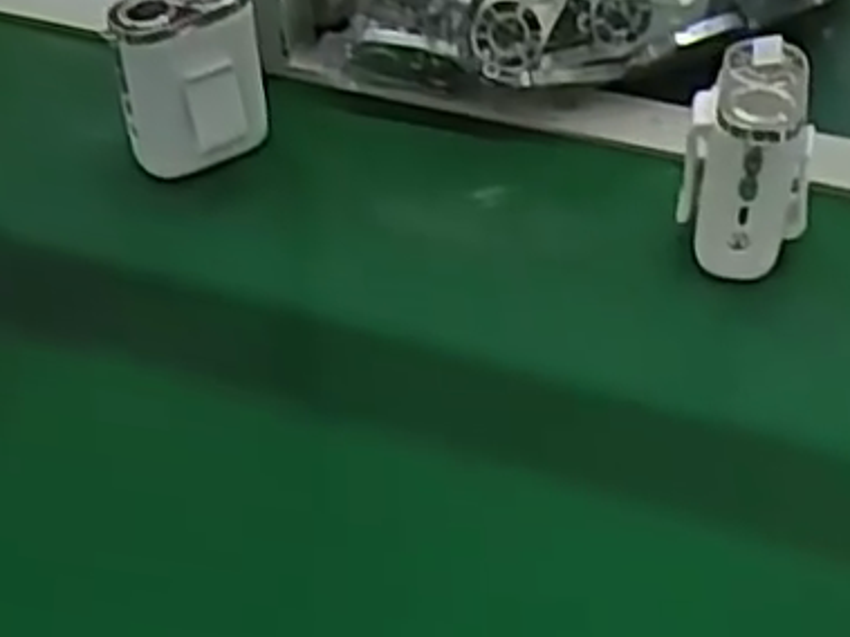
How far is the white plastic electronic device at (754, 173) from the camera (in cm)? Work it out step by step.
Endpoints: (755, 37), (736, 282)
Real size ≈ 10.8 cm
Size in the image = √((755 - 736)² + (282 - 37)²) = 246 px
Focal length ≈ 1310 px
Depth = focal length × real size / size in the image = 1310 × 10.8 / 246 = 57.5 cm
